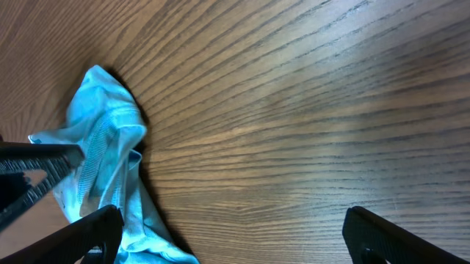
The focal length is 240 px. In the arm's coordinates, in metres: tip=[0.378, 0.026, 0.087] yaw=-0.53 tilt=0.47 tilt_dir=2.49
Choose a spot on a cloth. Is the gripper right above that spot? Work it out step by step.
Cloth: pixel (103, 127)
Where the gripper would land: (293, 136)
Error right in the image ≈ -0.184 m
Error up in the image ≈ -0.018 m (measured in the arm's xy plane; from this camera angle, the point appears above the landing spot)
Image right, in the arm's axes = (cos(yaw), sin(yaw)) = (cos(-0.53), sin(-0.53)) = (0.863, -0.506)
Image up, in the arm's axes = (-sin(yaw), cos(yaw)) = (0.506, 0.863)
Move = error right × image right + error up × image up = -0.184 × (0.863, -0.506) + (-0.018) × (0.506, 0.863) = (-0.168, 0.078) m
Goal = tip + move = (0.378, 0.026) + (-0.168, 0.078) = (0.210, 0.104) m
Distance to move = √((-0.168)² + 0.078²) = 0.185 m
Lined up (within 0.02 m)? 0.185 ≥ 0.02, so no
